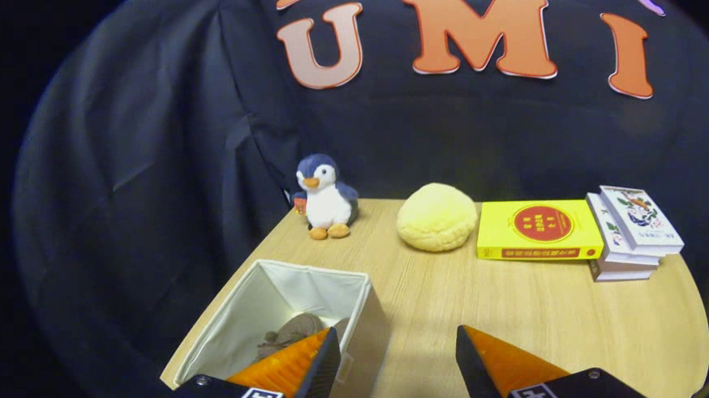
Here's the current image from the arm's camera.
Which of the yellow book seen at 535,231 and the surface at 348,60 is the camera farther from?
The surface at 348,60.
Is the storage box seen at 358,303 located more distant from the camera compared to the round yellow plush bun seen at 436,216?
no
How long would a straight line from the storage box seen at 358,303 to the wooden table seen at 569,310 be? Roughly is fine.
About 368mm apart.
